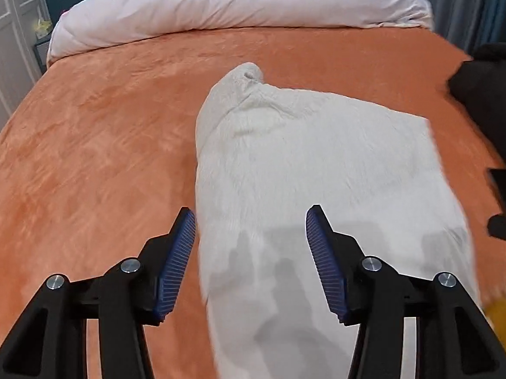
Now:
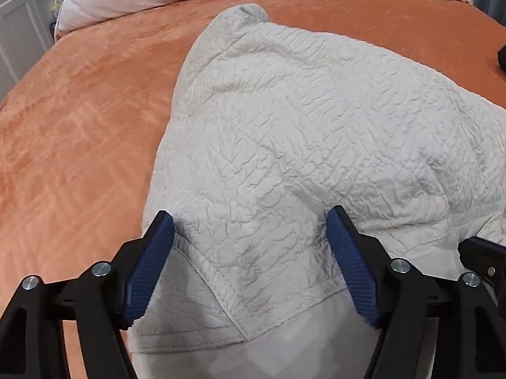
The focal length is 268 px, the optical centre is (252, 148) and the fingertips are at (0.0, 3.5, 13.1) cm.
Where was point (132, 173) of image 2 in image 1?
[162, 192]
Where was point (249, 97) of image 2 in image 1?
[259, 139]
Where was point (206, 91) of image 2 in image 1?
[229, 134]
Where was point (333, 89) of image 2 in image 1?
[313, 132]
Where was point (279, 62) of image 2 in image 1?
[274, 115]
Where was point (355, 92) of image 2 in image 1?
[328, 134]
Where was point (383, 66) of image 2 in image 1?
[347, 113]
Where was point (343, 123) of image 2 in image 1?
[322, 157]
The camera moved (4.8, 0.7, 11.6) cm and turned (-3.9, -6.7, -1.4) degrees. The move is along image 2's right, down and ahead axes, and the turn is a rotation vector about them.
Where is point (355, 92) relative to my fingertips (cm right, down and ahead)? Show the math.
Same point in image 1: (328, 134)
Lens distortion: too large to triangulate
Estimated depth: about 14.3 cm
Right of the camera: about 6.0 cm
Down from the camera: about -3.2 cm
Offset = (right, down, depth) - fingertips = (6.0, -3.2, 14.3) - (0.0, 3.5, 13.1) = (6.0, -6.7, 1.2) cm
Would the fingertips close on that exact spot? no
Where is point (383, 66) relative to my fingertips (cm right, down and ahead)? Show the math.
Same point in image 1: (347, 113)
Lens distortion: too large to triangulate
Estimated depth: about 14.7 cm
Right of the camera: about 8.2 cm
Down from the camera: about -5.1 cm
Offset = (right, down, depth) - fingertips = (8.2, -5.1, 14.7) - (0.0, 3.5, 13.1) = (8.2, -8.6, 1.6) cm
Would the fingertips close on that exact spot? no
